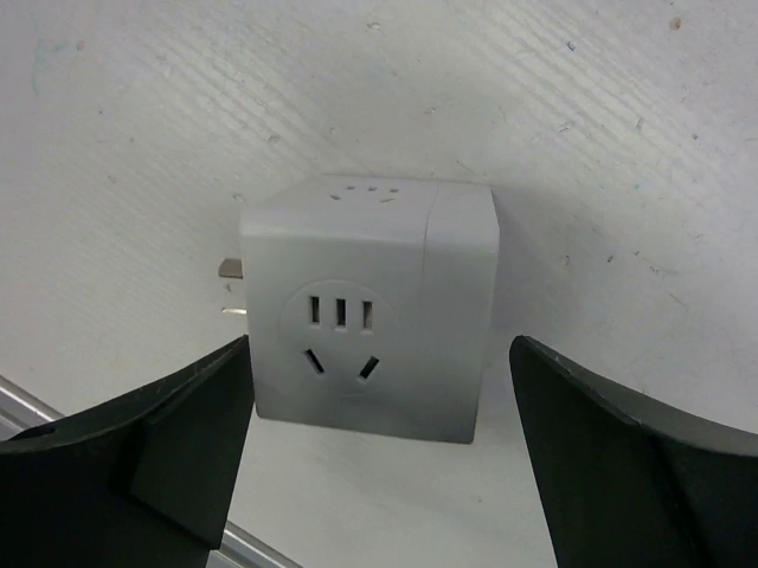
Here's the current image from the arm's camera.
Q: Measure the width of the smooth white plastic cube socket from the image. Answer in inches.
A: roughly 2.2 inches
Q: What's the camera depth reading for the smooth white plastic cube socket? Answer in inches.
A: roughly 4.1 inches
